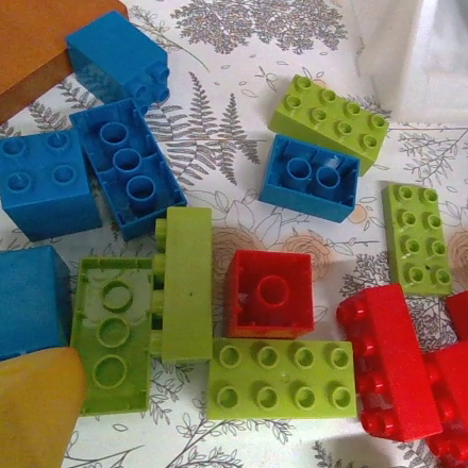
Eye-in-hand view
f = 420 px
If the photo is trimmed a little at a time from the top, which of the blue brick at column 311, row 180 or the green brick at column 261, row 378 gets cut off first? the blue brick
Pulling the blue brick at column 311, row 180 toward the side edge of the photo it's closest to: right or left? right
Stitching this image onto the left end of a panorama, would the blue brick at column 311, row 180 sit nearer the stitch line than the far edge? yes
